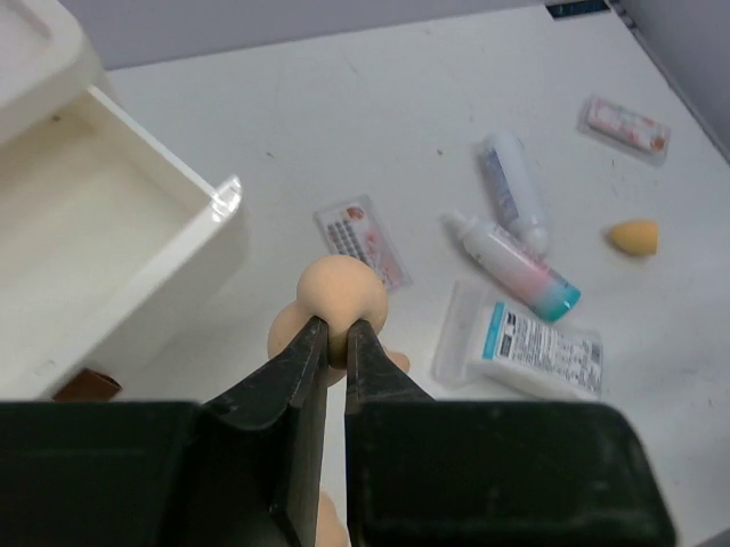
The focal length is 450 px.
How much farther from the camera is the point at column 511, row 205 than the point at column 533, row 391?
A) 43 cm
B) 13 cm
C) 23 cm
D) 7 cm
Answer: D) 7 cm
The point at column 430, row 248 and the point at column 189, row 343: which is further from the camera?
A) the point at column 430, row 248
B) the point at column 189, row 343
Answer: A) the point at column 430, row 248
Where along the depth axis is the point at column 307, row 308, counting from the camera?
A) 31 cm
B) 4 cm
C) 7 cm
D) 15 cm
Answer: D) 15 cm
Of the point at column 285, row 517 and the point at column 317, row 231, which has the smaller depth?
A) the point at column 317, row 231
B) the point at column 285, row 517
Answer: B) the point at column 285, row 517
